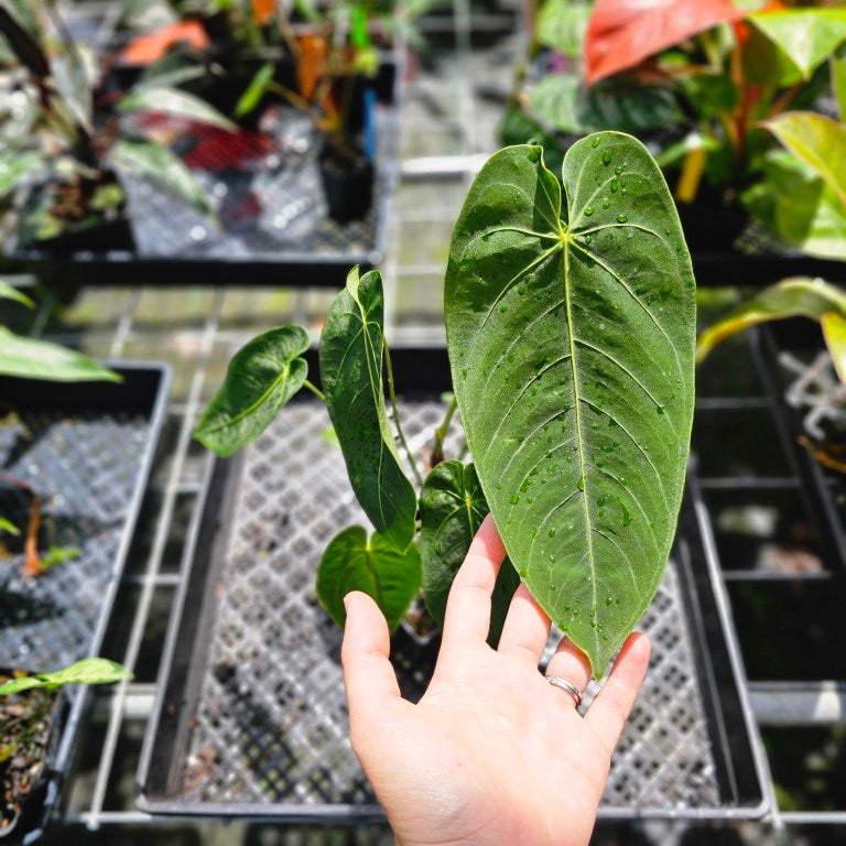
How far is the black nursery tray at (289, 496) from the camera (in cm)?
43.8
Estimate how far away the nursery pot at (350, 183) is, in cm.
68.5
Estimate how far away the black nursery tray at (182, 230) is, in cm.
71.0
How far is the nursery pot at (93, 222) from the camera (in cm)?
65.4
